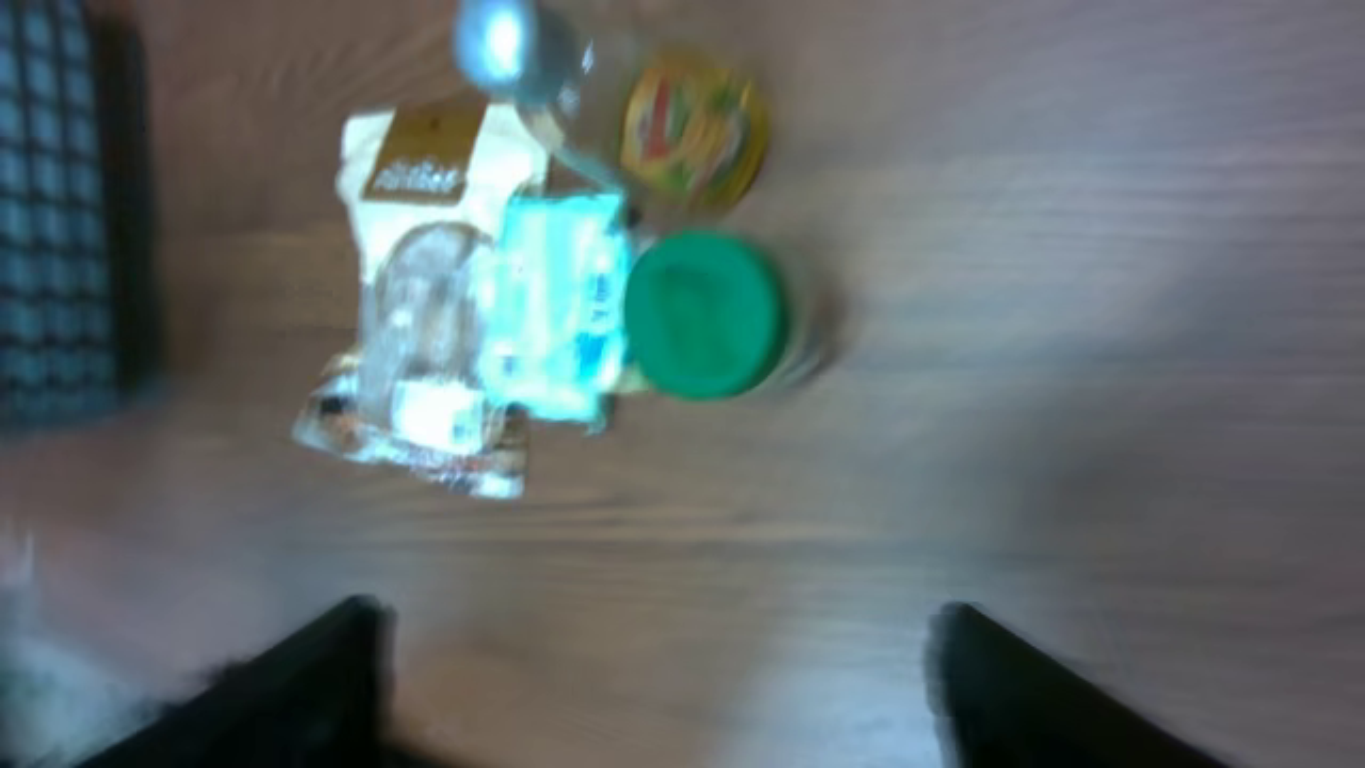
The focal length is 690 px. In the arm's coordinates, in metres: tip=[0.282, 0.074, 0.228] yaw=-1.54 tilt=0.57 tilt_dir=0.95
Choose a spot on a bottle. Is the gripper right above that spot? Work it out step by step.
Bottle: at (647, 116)
Spot straight below the gripper: (926, 415)
Offset right in the image ≈ -0.085 m
Offset up in the image ≈ 0.115 m
Image right, in the arm's axes = (cos(yaw), sin(yaw)) = (cos(-1.54), sin(-1.54)) = (0.031, -1.000)
Image up, in the arm's axes = (-sin(yaw), cos(yaw)) = (1.000, 0.031)
Move = offset right × image right + offset up × image up = -0.085 × (0.031, -1.000) + 0.115 × (1.000, 0.031) = (0.112, 0.089) m
New position = tip + move = (0.282, 0.074) + (0.112, 0.089) = (0.394, 0.163) m
Distance to move = √(0.112² + 0.089²) = 0.143 m
Lined up (within 0.02 m)? 0.143 ≥ 0.02, so no
